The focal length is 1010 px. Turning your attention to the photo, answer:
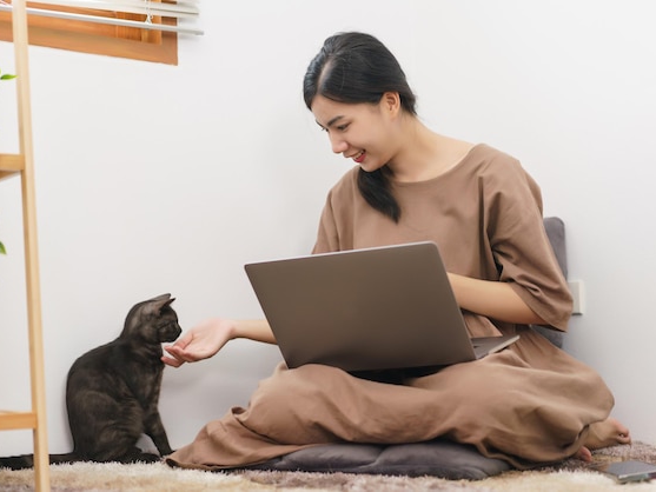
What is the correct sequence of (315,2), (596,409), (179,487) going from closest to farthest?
1. (179,487)
2. (596,409)
3. (315,2)

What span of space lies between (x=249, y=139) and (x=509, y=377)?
2.98ft

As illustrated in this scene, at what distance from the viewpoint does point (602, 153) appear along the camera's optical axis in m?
2.18

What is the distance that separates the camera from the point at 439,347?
1744 mm

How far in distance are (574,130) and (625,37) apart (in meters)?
0.23

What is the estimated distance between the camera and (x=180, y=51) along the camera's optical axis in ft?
7.35

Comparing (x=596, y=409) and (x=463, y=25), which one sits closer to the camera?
(x=596, y=409)

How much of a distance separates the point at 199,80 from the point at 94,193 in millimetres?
373

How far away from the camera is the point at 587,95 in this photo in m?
2.22

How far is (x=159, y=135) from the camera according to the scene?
218cm

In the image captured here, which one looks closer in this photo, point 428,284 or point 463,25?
point 428,284

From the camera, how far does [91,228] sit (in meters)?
2.07

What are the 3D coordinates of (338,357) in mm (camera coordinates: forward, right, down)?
(1821, 19, 201)

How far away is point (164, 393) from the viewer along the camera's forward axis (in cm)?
215

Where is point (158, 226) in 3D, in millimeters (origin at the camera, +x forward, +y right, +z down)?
(2165, -364, -42)

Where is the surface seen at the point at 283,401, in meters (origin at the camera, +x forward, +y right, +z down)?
(1.78, -0.08, 0.27)

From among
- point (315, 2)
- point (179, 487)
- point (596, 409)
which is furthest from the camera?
point (315, 2)

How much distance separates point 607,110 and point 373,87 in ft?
1.77

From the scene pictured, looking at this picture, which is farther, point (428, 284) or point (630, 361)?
point (630, 361)

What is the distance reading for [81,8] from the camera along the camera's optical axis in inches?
85.8

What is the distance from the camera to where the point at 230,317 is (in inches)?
89.3

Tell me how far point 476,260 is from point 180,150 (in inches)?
27.3

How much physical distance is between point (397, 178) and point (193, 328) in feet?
1.71
